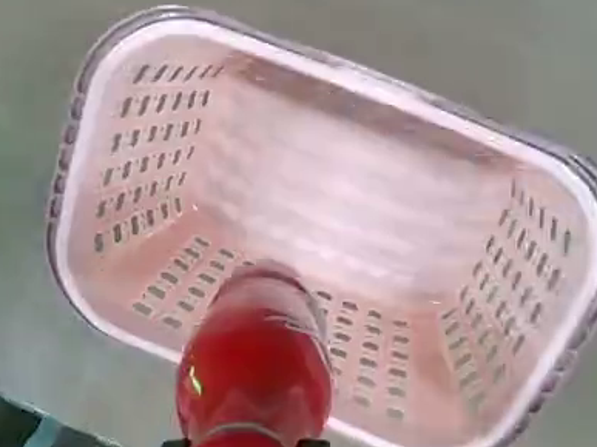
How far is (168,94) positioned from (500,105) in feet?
0.775

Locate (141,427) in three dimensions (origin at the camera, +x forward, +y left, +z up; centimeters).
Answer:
(61.6, 16.6, -21.6)

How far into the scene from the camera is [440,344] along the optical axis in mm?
459

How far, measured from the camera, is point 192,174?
0.480 meters

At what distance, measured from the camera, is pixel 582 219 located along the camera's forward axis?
0.299 metres

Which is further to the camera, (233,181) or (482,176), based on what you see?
(233,181)

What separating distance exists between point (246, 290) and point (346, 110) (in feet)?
0.891

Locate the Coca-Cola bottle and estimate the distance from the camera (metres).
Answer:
[258,392], 0.158 metres

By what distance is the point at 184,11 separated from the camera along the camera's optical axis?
297 millimetres

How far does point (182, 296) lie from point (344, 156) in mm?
164

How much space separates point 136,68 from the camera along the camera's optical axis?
0.326 meters

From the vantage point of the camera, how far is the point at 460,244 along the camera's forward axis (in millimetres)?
474

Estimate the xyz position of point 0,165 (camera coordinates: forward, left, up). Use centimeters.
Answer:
(54.2, 27.3, 5.3)

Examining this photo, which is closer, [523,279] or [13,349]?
[523,279]

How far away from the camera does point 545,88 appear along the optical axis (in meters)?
0.432

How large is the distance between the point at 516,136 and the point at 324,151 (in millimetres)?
199

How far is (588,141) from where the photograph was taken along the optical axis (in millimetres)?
438

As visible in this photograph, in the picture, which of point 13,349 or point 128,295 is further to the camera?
point 13,349
